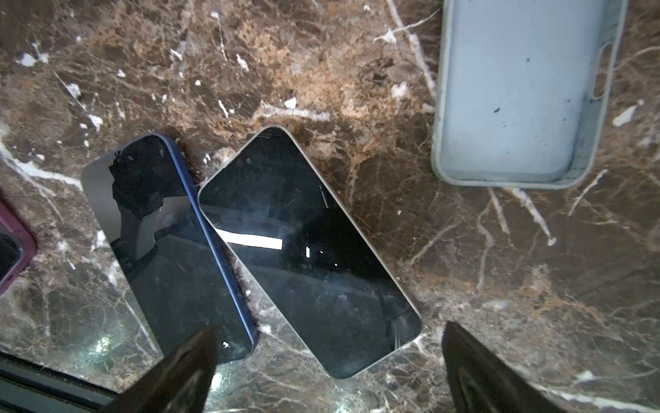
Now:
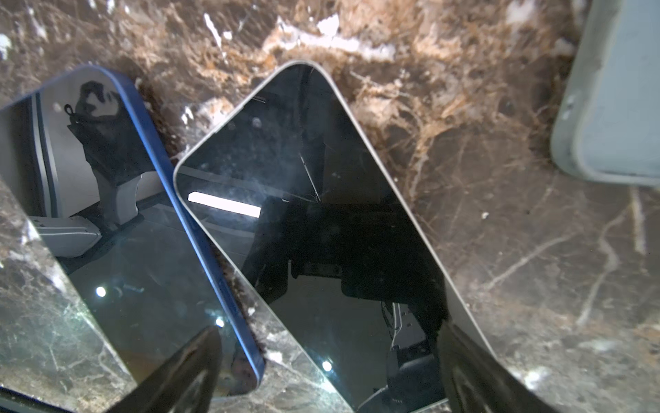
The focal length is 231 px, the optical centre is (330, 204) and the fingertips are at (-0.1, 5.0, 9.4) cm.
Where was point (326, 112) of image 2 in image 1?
[290, 153]
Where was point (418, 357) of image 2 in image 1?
[367, 320]
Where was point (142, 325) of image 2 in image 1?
[170, 305]
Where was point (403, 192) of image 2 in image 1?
[344, 200]
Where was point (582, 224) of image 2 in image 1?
[464, 215]
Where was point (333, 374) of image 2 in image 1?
[310, 341]
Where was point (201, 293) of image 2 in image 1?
[213, 276]
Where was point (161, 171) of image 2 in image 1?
[189, 193]
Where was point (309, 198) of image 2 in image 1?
[282, 206]
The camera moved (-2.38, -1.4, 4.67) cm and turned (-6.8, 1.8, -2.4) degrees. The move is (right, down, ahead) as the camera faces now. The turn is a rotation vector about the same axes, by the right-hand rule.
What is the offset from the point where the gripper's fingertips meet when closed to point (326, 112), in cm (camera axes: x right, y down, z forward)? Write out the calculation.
Match in image 1: (290, 153)
Lens distortion: small
Without the rotation = (290, 153) rotated by (6.8, -1.8, 2.4) degrees = (284, 121)
Parallax in x = 284 − 326 = -42 px
Pixels from centre = 284 − 330 = -46 px
Depth = (focal length × move right − pixels from centre × move ahead) ÷ parallax = (231 × (-2.38) − (-46) × 4.67) ÷ (-42) = (-549.78 − (-214.82)) ÷ (-42) = -334.96 ÷ (-42) = 8.0 cm
Right of the camera ≈ -0.1 cm
Down from the camera ≈ -3.0 cm
Offset = (right, down, depth) − fingertips = (-0.1, -3.0, 8.0) − (-0.1, 5.0, 9.4) = (0.0, -8.0, -1.4) cm
Would closing now pinch that exact spot? no
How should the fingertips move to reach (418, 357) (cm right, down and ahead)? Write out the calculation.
Match in image 1: (367, 320)
Lens distortion: small
Without the rotation = (367, 320) rotated by (6.8, -1.8, 2.4) degrees = (354, 288)
Parallax in y = 288 − 357 = -69 px
Pixels from centre = 288 − 204 = 84 px
Depth = (focal length × move down − pixels from centre × move ahead) ÷ parallax = (231 × (-1.4) − 84 × 4.67) ÷ (-69) = (-323.4 − 392.28) ÷ (-69) = -715.68 ÷ (-69) = 10.4 cm
Right of the camera ≈ 4.0 cm
Down from the camera ≈ 6.4 cm
Offset = (right, down, depth) − fingertips = (4.0, 6.4, 10.4) − (-0.1, 5.0, 9.4) = (4.1, 1.4, 1.0) cm
Would closing now pinch that exact spot? maybe
